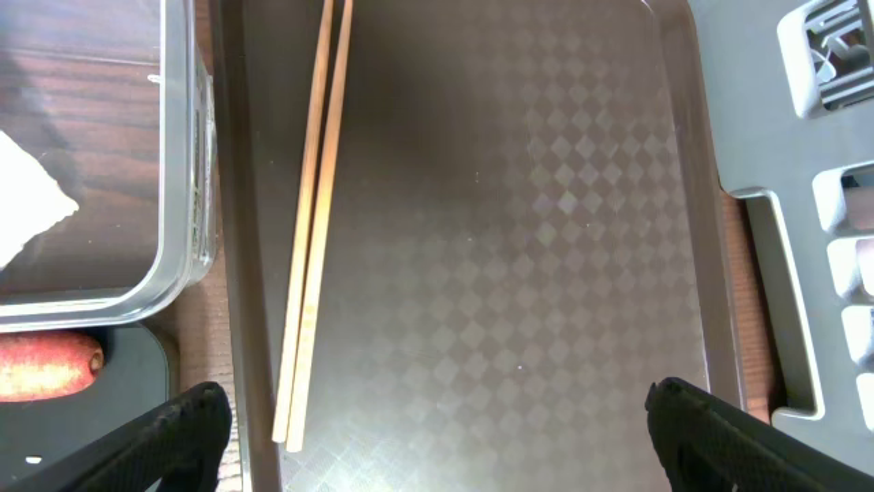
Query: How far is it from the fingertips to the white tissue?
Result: 0.206 meters.
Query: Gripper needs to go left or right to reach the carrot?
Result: Left.
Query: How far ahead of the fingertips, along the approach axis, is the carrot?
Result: 0.067 meters.
